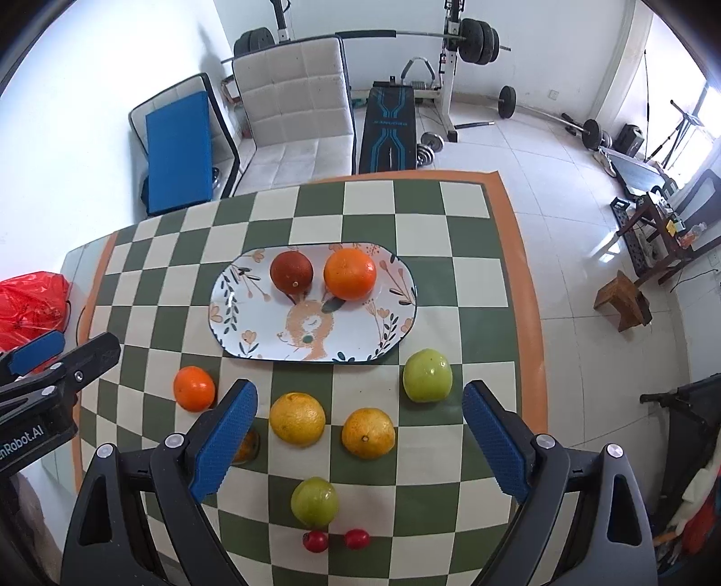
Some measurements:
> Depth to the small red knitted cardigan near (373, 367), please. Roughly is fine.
I can't see the small red knitted cardigan here.
> Point to an orange, then give the depth in m.
(350, 274), 0.31 meters
> Can you tell how far the oval floral plate near (253, 325) is from the camera? Roughly is fine.
Roughly 0.35 meters from the viewpoint.
> Find a dark red fruit and give the pixel.
(292, 271)
